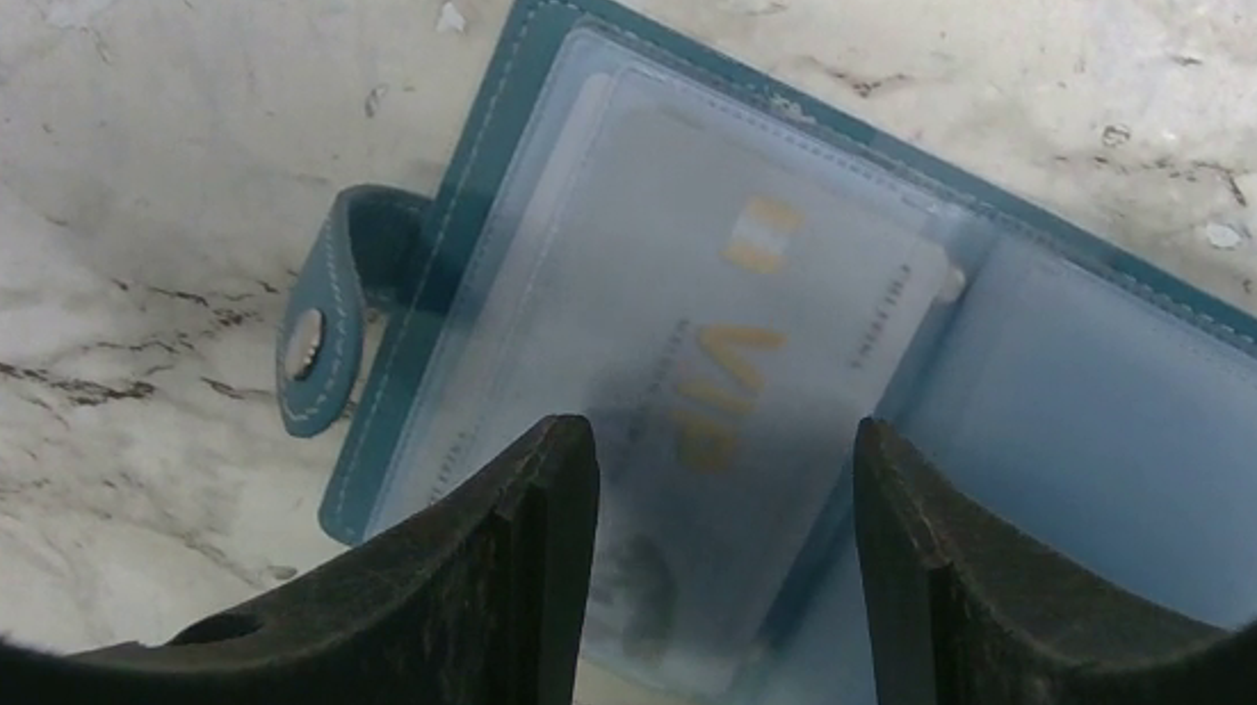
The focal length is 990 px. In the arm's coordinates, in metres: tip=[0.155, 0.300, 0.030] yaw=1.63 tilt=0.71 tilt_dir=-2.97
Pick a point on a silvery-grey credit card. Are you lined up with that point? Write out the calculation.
Silvery-grey credit card: pixel (699, 297)
Going straight down, the gripper lands at: (730, 425)
Error right in the image ≈ -0.005 m
Error up in the image ≈ 0.021 m
Image right, in the arm's axes = (cos(yaw), sin(yaw)) = (cos(1.63), sin(1.63)) = (-0.059, 0.998)
Image up, in the arm's axes = (-sin(yaw), cos(yaw)) = (-0.998, -0.059)
Move = error right × image right + error up × image up = -0.005 × (-0.059, 0.998) + 0.021 × (-0.998, -0.059) = (-0.021, -0.006) m
Goal = tip + move = (0.155, 0.300) + (-0.021, -0.006) = (0.134, 0.294) m
Length of the move = √((-0.021)² + (-0.006)²) = 0.022 m
Lined up (within 0.02 m)? 0.022 ≥ 0.02, so no
